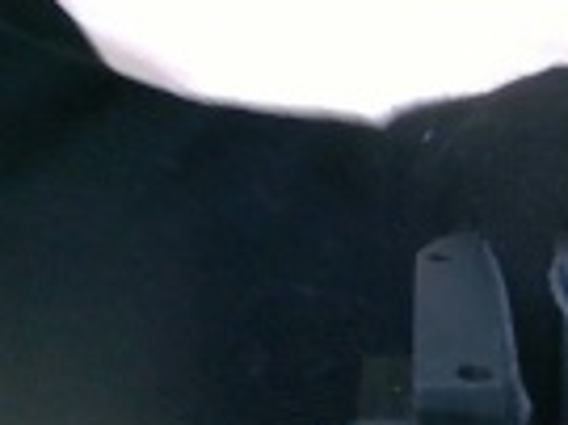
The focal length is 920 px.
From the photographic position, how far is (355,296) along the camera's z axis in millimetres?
137

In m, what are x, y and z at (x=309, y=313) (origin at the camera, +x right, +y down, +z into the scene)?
(0.004, 0.015, 0.140)

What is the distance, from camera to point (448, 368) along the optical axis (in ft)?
0.248

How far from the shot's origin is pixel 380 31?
6.95 inches

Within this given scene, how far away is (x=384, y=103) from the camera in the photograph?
0.167 m

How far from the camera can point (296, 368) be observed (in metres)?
0.134

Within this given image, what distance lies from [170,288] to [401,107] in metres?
0.052

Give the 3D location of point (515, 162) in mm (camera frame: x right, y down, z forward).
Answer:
(33, -7, 126)

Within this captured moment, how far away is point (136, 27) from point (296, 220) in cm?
8.3

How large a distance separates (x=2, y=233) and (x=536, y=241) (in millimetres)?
117

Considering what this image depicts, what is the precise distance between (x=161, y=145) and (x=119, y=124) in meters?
0.014

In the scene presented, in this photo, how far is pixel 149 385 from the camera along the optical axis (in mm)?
156

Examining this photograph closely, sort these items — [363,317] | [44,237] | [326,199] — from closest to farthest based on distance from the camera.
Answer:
[363,317]
[326,199]
[44,237]

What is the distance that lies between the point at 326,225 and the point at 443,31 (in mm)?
45

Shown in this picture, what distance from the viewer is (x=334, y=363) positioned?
13.0cm

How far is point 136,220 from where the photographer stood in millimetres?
178

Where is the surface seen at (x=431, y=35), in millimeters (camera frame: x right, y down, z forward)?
(28, -33, 169)

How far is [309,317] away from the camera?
0.456 feet

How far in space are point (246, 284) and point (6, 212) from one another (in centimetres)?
6.5

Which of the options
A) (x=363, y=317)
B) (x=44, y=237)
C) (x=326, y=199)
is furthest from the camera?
(x=44, y=237)

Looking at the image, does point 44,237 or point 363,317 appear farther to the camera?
point 44,237
